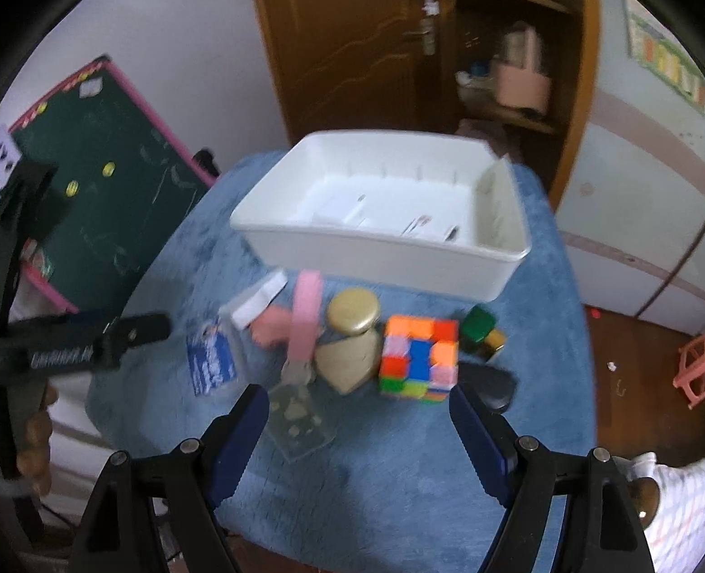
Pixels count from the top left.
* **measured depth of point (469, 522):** 0.15 meters
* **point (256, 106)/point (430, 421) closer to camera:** point (430, 421)
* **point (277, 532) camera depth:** 0.16 meters
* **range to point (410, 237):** 0.23 meters
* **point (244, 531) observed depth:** 0.16 meters
